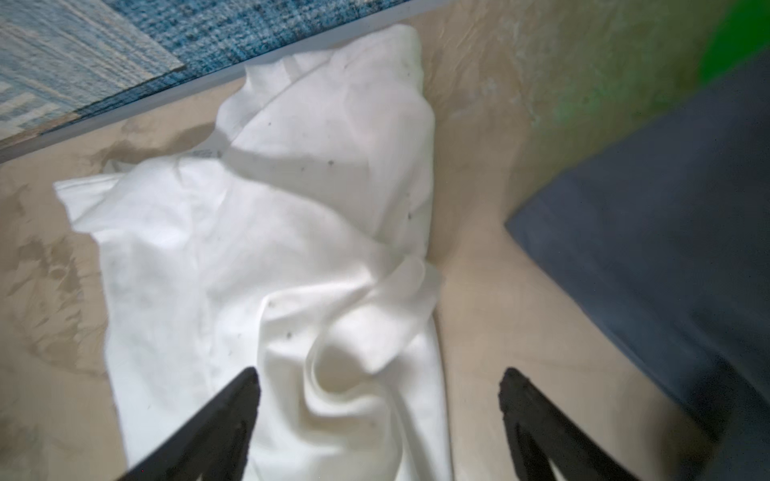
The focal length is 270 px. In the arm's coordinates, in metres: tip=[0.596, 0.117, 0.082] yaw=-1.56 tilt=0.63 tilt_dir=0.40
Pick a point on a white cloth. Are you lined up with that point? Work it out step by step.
White cloth: at (260, 236)
Where the gripper would land if lowered straight down: (397, 361)
Error right in the picture ~ -0.073 m
Error up in the picture ~ 0.057 m
Picture right, in the arm's axes = (cos(yaw), sin(yaw)) = (cos(-1.56), sin(-1.56)) = (0.011, -1.000)
Picture up, in the arm's axes = (-sin(yaw), cos(yaw)) = (1.000, 0.011)
Move = error right * picture right + error up * picture up = -0.073 * (0.011, -1.000) + 0.057 * (1.000, 0.011) = (0.056, 0.074) m
New position = tip + move = (0.596, 0.117) + (0.056, 0.074) = (0.652, 0.191) m
Length of the move = sqrt(0.056**2 + 0.074**2) = 0.093 m
Lined up (within 0.02 m)? 0.093 >= 0.02, so no
